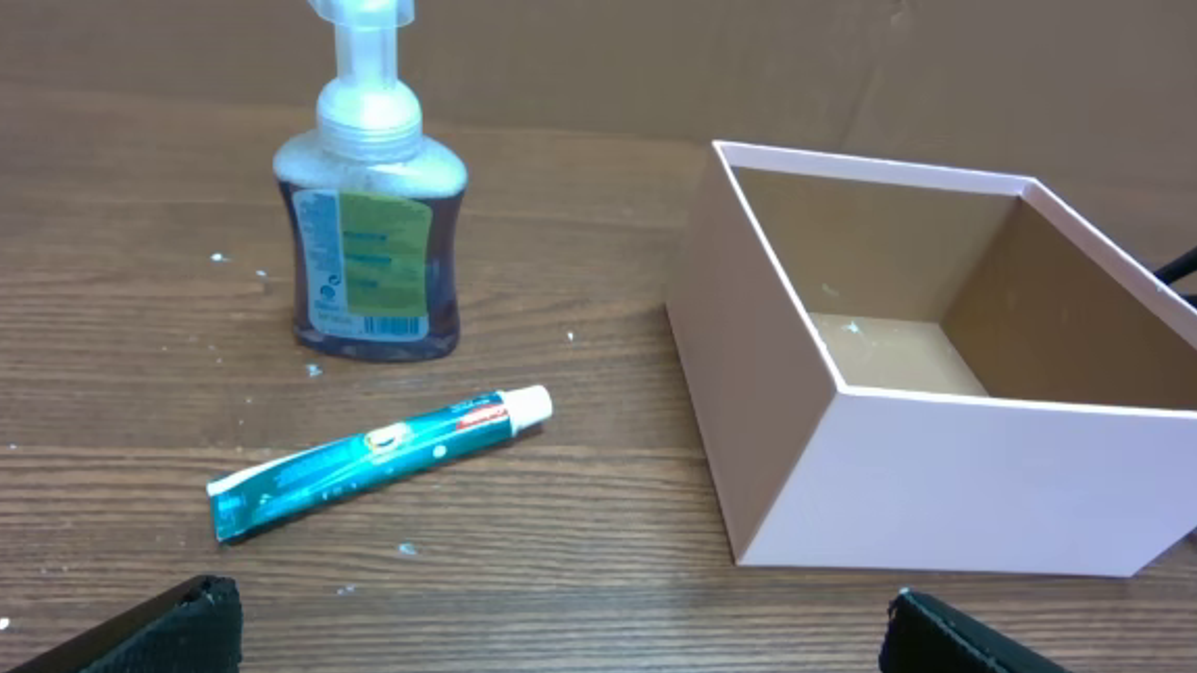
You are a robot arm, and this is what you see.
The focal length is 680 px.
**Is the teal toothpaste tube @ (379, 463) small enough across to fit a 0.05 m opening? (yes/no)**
Yes

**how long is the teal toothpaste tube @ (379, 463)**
Around 0.146 m

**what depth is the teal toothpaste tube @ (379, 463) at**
Around 0.278 m

